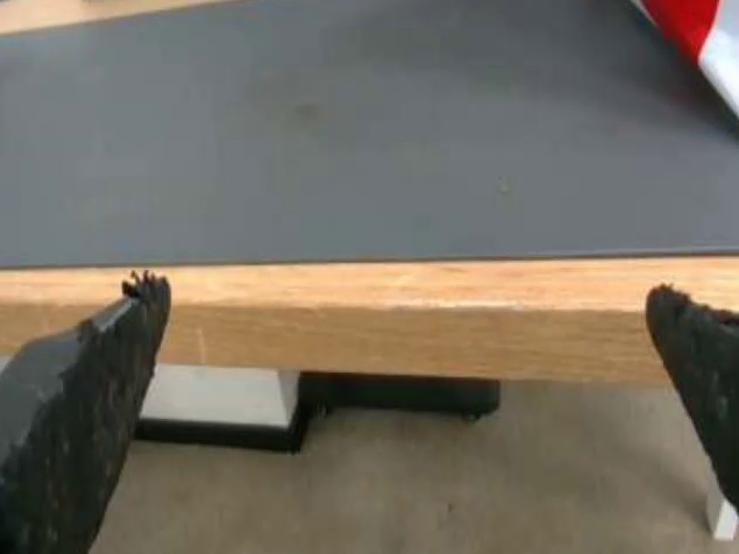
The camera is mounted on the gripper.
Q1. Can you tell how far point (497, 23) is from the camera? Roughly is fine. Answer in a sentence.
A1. It's roughly 40 cm from the lens.

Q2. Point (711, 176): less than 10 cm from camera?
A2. no

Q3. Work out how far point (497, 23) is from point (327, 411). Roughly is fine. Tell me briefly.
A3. Estimated: 100 cm.

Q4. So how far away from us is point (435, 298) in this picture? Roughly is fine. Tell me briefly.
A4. Somewhere near 21 cm.

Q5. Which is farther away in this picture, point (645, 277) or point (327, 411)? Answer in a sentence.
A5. Point (327, 411) is further.

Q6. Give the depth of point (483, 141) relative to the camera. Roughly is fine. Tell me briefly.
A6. 28 cm.

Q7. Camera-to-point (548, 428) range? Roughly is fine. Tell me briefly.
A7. 119 cm.

